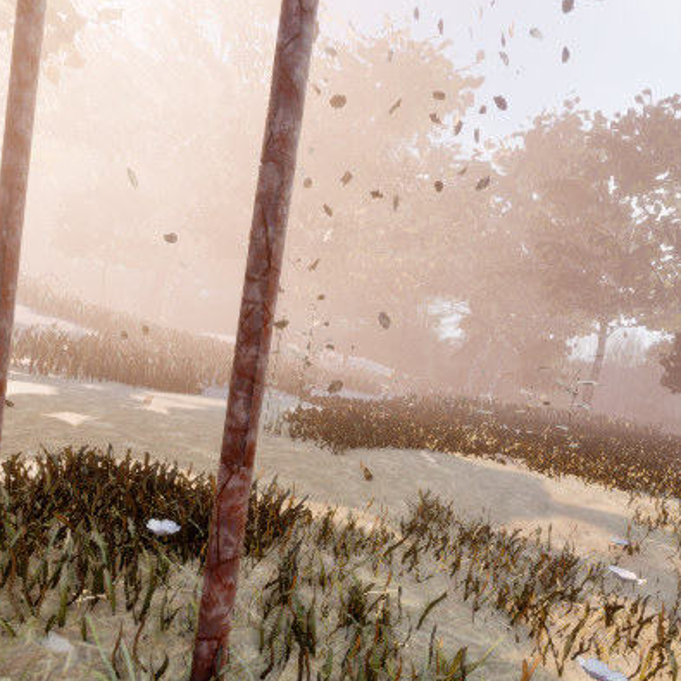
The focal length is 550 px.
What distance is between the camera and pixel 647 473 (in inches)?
475

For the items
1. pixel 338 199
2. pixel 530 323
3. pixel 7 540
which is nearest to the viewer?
pixel 7 540

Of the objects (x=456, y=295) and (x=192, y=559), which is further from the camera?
(x=456, y=295)

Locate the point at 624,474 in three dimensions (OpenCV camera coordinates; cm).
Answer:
(660, 320, 1303)

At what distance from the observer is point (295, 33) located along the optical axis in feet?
8.23

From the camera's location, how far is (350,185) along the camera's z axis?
5154cm

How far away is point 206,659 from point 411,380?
7523 centimetres

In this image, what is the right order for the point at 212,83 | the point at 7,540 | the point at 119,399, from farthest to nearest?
the point at 212,83 → the point at 119,399 → the point at 7,540

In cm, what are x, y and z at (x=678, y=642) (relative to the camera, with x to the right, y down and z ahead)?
(319, 288, 512)

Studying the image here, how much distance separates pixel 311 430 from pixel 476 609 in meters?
8.18

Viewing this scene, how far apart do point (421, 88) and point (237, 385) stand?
60.5 meters

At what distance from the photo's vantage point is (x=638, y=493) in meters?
10.7

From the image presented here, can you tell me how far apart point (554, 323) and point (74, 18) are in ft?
223

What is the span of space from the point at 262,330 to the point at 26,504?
9.23 feet

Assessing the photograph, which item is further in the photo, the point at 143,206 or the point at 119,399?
the point at 143,206

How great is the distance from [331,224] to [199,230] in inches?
446

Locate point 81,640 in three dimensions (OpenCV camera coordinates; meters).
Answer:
(-1.34, 1.56, 2.61)

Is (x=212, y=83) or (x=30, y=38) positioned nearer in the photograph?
(x=30, y=38)

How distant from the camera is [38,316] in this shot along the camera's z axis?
29.1 meters

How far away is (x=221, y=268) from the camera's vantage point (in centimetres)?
8052

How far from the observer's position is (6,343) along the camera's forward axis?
349cm

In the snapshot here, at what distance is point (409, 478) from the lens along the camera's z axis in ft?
32.4

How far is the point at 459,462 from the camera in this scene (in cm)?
1209
